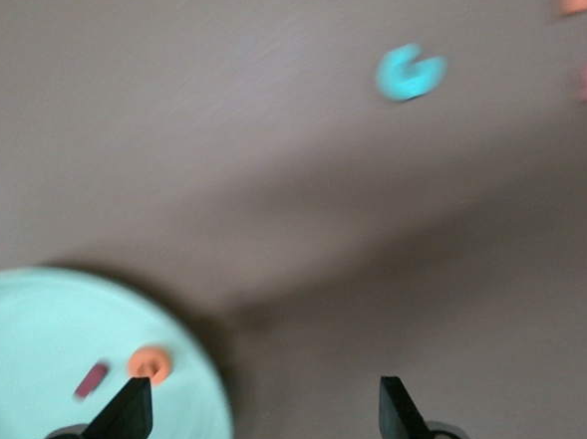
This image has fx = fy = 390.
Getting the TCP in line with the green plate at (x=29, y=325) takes 5.9 inches left and 0.1 inches up.
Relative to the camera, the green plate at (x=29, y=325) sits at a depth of 9.2 inches.
